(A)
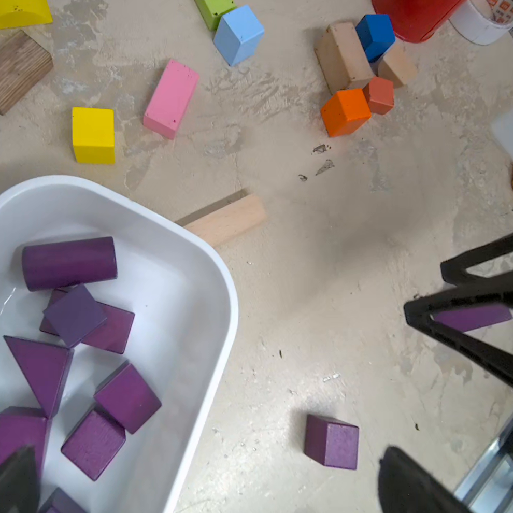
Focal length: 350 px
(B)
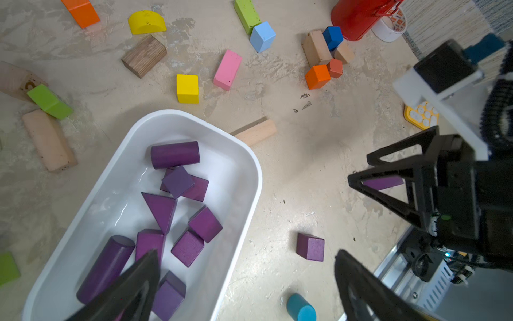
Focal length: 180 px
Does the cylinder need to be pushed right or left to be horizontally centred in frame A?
right
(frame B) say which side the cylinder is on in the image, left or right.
left
